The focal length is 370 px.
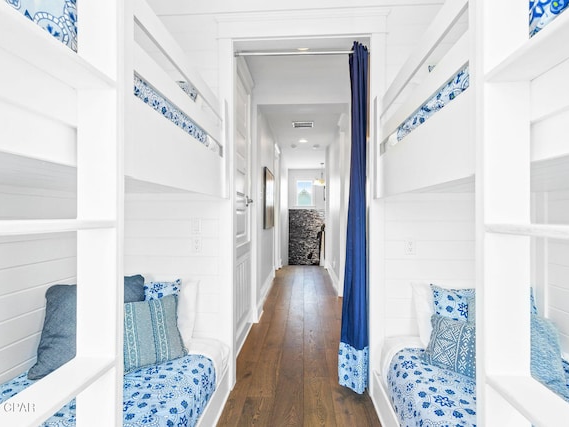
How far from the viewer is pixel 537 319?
1.78 metres

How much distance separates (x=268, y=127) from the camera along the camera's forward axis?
209 inches

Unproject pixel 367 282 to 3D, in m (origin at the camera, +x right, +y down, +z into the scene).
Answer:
(0.54, 0.45, 2.44)

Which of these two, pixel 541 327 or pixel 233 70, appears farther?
pixel 233 70

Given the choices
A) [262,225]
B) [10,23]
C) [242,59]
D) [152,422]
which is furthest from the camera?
[262,225]

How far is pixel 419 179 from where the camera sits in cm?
149

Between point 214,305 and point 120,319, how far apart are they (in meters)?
1.47

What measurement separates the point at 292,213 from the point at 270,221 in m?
3.29

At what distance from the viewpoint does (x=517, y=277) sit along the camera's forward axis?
2.99 ft

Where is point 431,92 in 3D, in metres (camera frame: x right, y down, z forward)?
(0.54, -0.44, 1.36)

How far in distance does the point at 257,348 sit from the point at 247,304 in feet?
2.05

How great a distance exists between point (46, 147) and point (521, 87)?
1.13 metres

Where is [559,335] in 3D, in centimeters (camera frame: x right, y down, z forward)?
(143, 63, 194)

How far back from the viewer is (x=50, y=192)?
2.00m

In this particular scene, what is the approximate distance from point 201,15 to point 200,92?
83 centimetres

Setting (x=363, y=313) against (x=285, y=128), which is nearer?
(x=363, y=313)

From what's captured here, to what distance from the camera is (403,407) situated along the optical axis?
165 cm

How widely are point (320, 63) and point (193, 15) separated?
1.52m

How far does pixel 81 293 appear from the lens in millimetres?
960

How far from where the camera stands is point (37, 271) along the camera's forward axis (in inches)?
74.4

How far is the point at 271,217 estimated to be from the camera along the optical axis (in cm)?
583

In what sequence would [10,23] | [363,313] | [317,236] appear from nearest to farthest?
1. [10,23]
2. [363,313]
3. [317,236]

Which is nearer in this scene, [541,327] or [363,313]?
[541,327]
